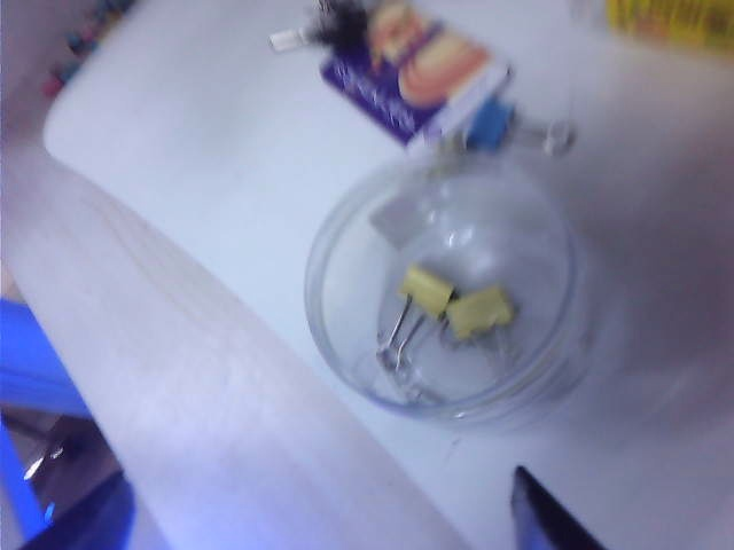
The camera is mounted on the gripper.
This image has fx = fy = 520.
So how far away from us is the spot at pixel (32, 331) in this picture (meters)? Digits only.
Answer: 0.831
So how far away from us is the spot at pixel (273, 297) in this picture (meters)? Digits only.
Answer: 0.290
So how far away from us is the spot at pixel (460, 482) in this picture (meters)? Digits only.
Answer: 0.213
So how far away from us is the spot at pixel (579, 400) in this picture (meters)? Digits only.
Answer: 0.205
